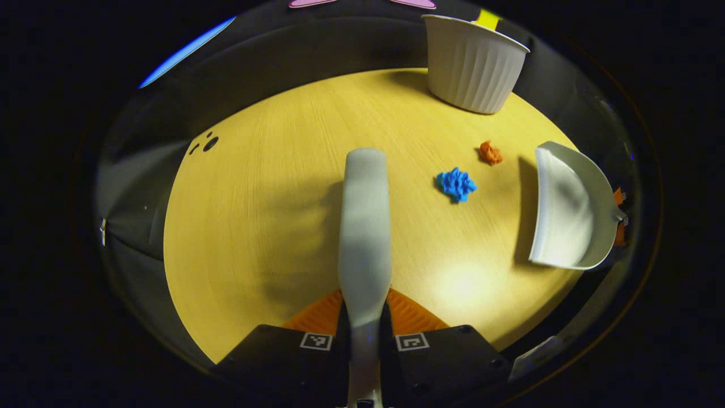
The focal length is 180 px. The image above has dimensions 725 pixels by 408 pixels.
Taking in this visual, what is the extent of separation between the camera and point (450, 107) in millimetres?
274

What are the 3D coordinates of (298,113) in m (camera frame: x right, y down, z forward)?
(-0.126, -0.213, 0.298)

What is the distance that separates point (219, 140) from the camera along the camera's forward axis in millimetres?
304

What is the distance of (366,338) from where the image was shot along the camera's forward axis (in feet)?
0.301

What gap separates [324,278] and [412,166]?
18.2 centimetres

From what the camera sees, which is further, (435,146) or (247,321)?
(435,146)

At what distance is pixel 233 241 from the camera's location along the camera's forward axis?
19.6 centimetres

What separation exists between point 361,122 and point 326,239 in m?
0.214

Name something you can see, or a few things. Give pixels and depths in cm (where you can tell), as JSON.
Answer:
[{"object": "table", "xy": [272, 215], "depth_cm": 20.7}, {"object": "broom", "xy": [363, 226], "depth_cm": 11.6}, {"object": "blue ball", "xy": [456, 184], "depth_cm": 18.2}, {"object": "orange ball", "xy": [490, 153], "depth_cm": 19.3}, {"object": "bin", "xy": [474, 63]}]

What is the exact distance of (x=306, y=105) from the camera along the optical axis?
0.308 meters

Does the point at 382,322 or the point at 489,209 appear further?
the point at 489,209

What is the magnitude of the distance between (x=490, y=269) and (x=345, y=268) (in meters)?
0.164

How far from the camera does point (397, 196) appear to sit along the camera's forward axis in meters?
0.203

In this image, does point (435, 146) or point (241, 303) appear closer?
point (241, 303)

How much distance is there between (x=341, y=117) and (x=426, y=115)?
148 mm

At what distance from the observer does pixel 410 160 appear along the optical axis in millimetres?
223

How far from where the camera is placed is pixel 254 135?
0.286 m

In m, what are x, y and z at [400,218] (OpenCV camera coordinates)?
(0.041, 0.013, 0.191)
